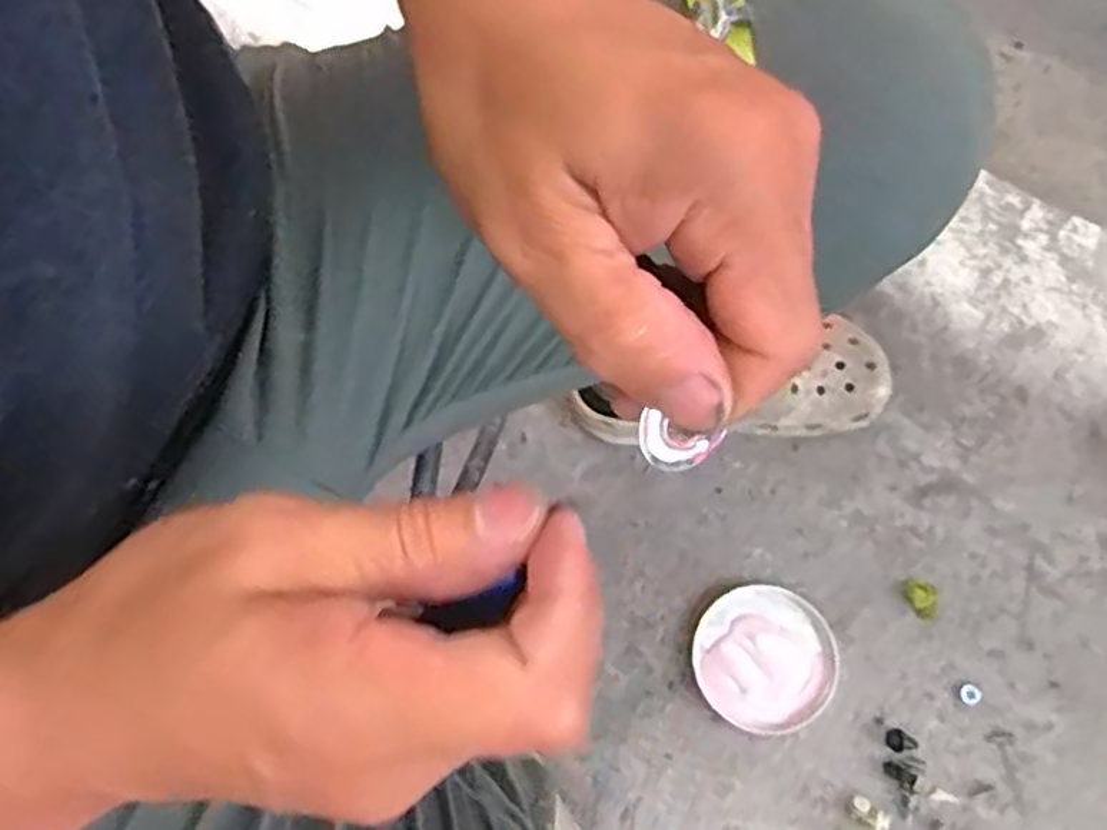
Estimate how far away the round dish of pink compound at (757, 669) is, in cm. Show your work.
Endpoints: (765, 583), (765, 735)
Physical size ≈ 11.7 cm
Size in the image = 735 − 583 = 152 px
Focal length ≈ 900 px
Depth = focal length × physical size ÷ size in the image = 900 × 11.7 ÷ 152 = 69.3 cm
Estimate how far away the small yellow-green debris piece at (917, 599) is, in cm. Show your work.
Endpoints: (905, 578), (934, 617)
Physical size ≈ 3.8 cm
Size in the image = √((934 − 905)² + (617 − 578)²) = 49 px
Depth = focal length × physical size ÷ size in the image = 900 × 3.8 ÷ 49 = 69.8 cm
